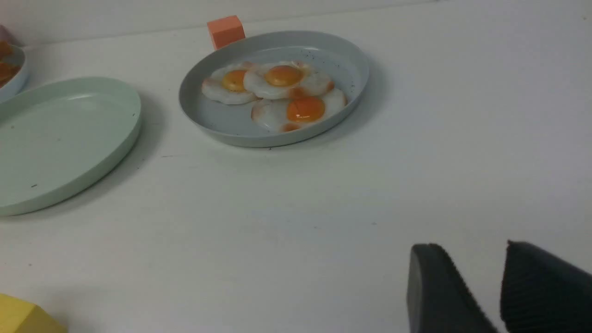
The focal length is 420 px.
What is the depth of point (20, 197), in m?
0.377
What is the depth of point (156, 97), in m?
0.478
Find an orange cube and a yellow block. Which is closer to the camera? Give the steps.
Orange cube: at (225, 31), depth ≈ 50.2 cm
Yellow block: at (23, 316), depth ≈ 24.5 cm
Comparison: 24.5 < 50.2
Closer: yellow block
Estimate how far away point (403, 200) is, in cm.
33.4
